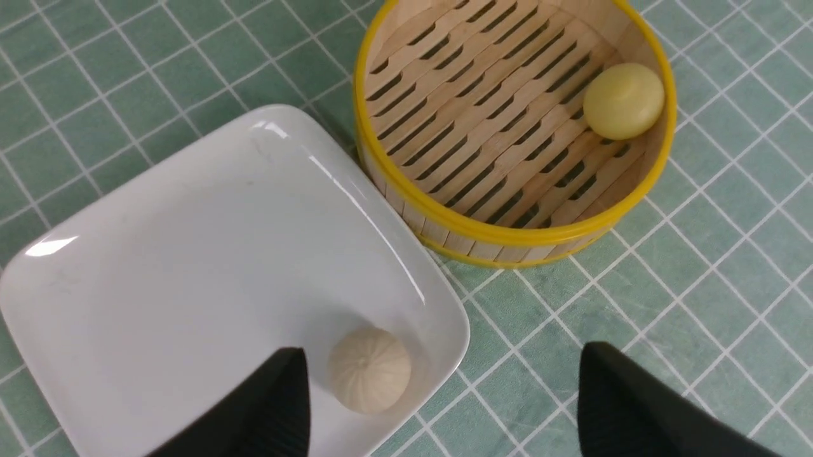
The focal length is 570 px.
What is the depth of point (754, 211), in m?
0.454
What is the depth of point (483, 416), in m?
0.387
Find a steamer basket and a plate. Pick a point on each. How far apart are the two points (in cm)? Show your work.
Steamer basket: at (509, 186), depth ~ 41.4 cm
Plate: at (246, 254), depth ~ 41.0 cm
Offset in the image plane ~ 19.4 cm
Depth offset = 41.4 - 41.0 = 0.4 cm
Total distance = sqrt(offset in the image plane**2 + depth offset**2) = sqrt(19.4**2 + 0.4**2) = 19.4 cm
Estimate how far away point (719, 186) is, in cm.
45.9
